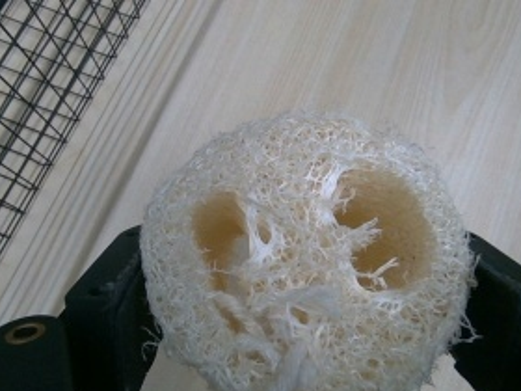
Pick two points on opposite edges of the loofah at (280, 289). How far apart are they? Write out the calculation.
Real size ≈ 5.0 cm
Endpoints: (165, 347), (453, 203)
Apparent size = √((453 - 165)² + (347 - 203)²) = 322 px
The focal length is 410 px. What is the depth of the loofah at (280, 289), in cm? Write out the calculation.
Distance from the camera = focal length × real size / apparent size = 410 × 5.0 / 322 = 6.4 cm
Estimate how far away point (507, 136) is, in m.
0.212
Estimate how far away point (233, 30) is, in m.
0.221
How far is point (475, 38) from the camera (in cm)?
22.5
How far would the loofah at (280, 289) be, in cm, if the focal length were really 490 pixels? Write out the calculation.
Distance from the camera = focal length × real size / apparent size = 490 × 5.0 / 322 = 7.6 cm
